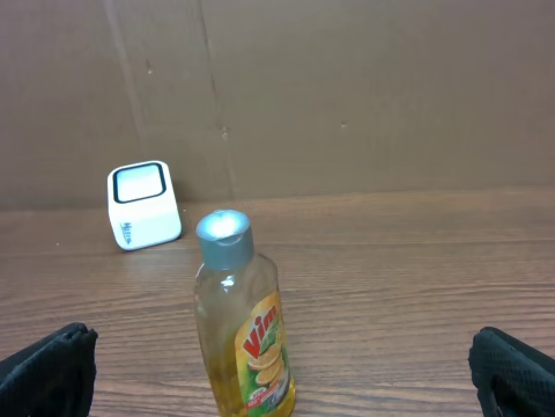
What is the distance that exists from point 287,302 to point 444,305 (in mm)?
157

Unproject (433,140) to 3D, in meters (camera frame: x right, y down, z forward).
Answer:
(0.241, -0.105, 0.570)

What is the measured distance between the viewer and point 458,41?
503 mm

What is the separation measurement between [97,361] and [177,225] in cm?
22.7

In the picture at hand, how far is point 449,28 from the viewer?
1.635ft

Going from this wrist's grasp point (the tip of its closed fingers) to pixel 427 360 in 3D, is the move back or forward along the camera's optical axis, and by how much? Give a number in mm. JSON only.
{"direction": "forward", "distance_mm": 211}

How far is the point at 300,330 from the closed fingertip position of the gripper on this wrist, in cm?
27.4

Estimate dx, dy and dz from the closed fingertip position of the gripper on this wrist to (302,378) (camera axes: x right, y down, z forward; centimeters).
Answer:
(1.7, 10.5, 21.3)

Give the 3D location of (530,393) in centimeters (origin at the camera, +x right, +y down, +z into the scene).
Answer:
(5.0, 3.6, 7.1)

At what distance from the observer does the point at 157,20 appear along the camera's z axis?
0.550m

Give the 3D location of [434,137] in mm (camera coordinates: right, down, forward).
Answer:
(242, -110, 567)

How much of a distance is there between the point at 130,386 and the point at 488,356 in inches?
12.43

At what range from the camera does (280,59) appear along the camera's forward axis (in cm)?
55.0

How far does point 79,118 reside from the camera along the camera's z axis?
640mm

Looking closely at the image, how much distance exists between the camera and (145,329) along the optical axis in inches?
15.13

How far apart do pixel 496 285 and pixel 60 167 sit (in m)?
0.710

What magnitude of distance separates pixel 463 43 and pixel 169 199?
1.521ft

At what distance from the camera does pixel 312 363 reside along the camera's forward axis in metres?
0.320

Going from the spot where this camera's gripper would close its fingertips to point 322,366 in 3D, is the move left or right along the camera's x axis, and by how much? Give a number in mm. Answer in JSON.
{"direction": "right", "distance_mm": 34}

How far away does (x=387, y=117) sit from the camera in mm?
564

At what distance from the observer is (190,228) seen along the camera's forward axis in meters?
0.578

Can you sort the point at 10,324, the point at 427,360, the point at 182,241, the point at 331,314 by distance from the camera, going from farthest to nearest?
the point at 182,241
the point at 10,324
the point at 331,314
the point at 427,360

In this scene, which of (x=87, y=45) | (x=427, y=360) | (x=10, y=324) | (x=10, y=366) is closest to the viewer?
(x=10, y=366)

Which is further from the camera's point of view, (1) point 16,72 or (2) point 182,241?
(1) point 16,72

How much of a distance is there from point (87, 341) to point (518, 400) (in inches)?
3.92
